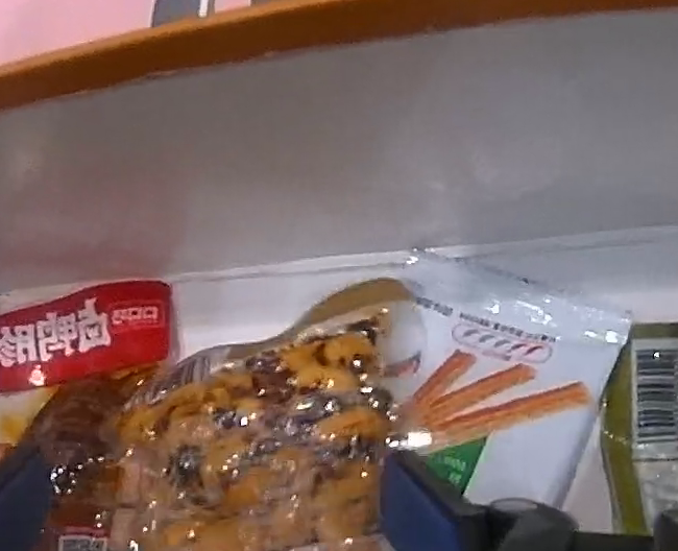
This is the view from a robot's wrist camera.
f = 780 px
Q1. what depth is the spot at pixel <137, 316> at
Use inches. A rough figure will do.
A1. 9 inches.

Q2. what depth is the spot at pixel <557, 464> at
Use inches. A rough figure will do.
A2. 7 inches.

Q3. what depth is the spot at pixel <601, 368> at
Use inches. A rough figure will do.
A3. 8 inches.

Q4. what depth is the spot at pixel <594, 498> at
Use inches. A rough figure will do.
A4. 7 inches.

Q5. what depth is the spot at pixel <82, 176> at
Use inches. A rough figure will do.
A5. 7 inches.

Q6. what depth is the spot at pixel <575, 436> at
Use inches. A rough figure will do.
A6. 7 inches.

